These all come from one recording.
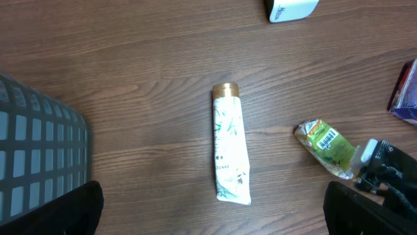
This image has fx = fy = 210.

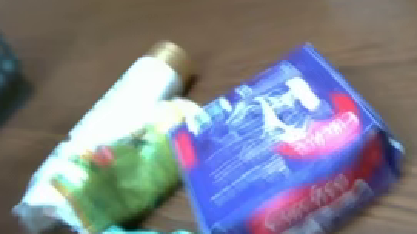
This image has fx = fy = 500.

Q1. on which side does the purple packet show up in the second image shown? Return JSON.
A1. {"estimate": "right"}

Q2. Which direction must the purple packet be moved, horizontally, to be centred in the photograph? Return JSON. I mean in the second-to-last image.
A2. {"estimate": "left"}

